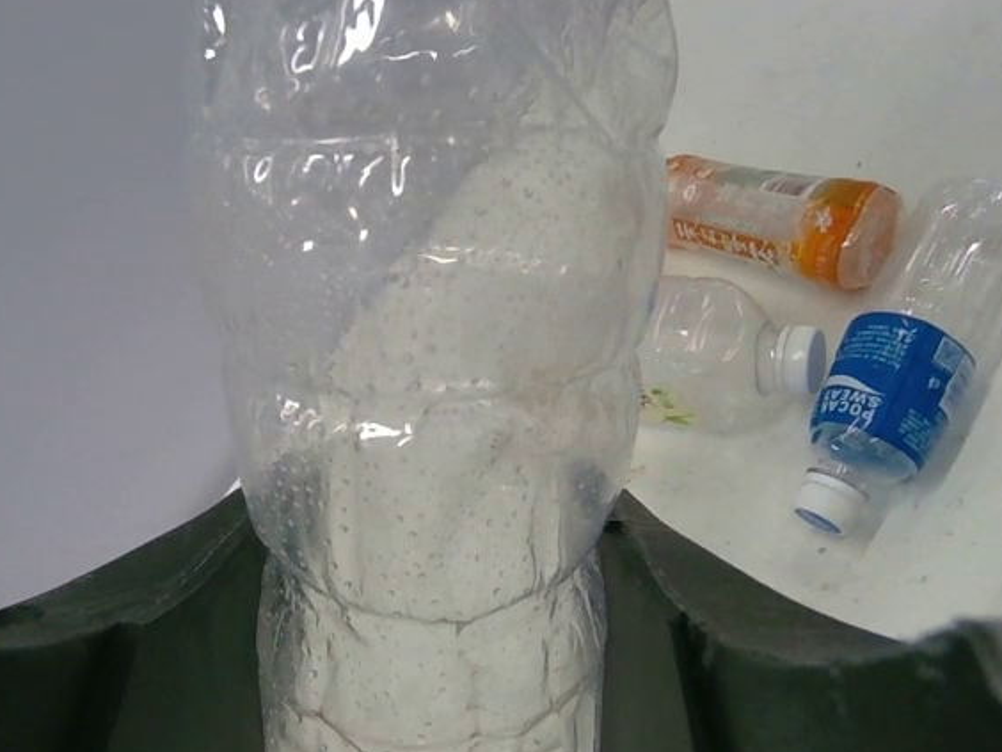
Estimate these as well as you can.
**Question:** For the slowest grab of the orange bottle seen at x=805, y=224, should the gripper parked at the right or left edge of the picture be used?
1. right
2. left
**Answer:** 2.

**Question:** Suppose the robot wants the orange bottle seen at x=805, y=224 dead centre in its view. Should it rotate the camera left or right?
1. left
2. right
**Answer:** 2.

